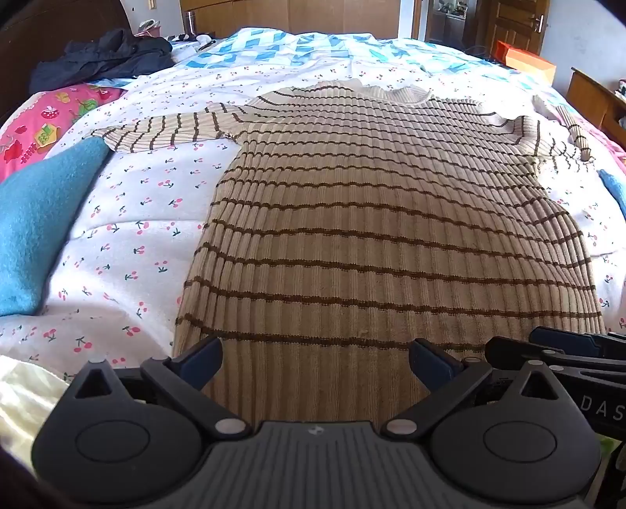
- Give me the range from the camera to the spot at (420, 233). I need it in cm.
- 21.8 cm
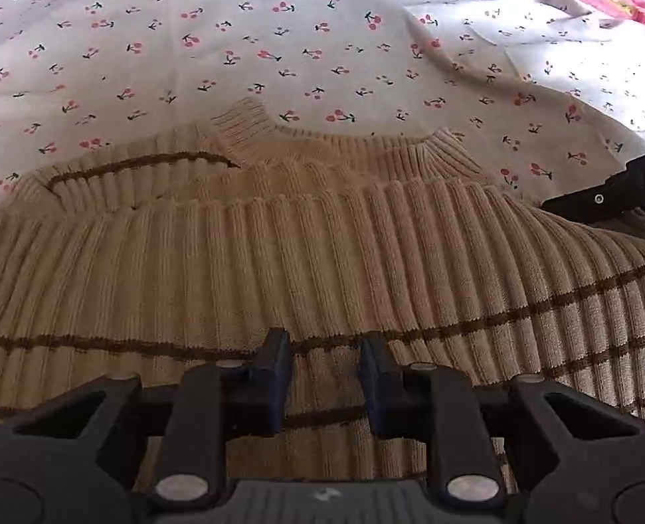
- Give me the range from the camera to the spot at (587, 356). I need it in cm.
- 15.9 cm
